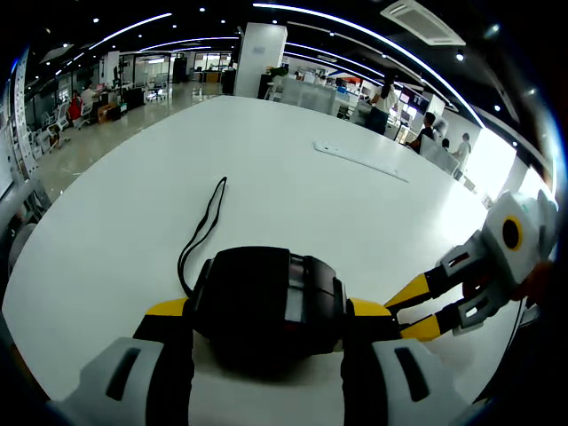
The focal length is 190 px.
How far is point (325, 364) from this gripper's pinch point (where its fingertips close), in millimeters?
70

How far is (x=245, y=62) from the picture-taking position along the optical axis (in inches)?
143.25

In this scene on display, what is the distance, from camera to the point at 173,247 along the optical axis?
6.43 inches

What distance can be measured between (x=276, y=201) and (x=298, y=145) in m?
0.23

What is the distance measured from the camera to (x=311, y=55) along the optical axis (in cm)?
451.4

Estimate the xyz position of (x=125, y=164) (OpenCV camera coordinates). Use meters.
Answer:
(-0.269, -0.090, 0.245)

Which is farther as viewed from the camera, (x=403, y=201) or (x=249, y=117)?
(x=249, y=117)

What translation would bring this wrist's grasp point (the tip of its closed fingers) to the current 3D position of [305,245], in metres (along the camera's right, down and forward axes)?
(0.028, -0.026, 0.084)

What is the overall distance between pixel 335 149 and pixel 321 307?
44.9cm

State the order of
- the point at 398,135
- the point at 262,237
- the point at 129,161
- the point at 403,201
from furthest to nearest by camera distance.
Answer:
the point at 398,135 → the point at 403,201 → the point at 129,161 → the point at 262,237

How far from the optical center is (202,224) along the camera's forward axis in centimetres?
18.8

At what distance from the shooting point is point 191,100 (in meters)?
3.48

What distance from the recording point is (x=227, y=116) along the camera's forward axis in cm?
50.2

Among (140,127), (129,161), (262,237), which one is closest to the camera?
(262,237)

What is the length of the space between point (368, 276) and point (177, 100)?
16.537 feet

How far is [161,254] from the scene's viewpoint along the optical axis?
15.4cm

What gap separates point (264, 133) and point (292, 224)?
0.31m

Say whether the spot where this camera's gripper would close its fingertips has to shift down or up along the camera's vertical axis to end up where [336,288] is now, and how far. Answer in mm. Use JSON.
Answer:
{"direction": "up", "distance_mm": 20}

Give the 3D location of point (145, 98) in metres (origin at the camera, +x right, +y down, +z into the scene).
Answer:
(-3.327, -2.962, 3.171)

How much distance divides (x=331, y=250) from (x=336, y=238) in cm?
2.3

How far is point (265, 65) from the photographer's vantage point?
12.212ft

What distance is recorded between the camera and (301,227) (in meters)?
0.22

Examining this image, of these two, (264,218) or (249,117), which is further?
(249,117)

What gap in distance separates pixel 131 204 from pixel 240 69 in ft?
17.21

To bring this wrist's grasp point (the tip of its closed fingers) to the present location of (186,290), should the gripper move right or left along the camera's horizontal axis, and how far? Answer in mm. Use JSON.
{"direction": "left", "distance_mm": 77}

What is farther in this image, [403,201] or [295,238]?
[403,201]

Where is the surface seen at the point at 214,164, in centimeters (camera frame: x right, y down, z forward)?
(-10.0, -8.1, 28.4)
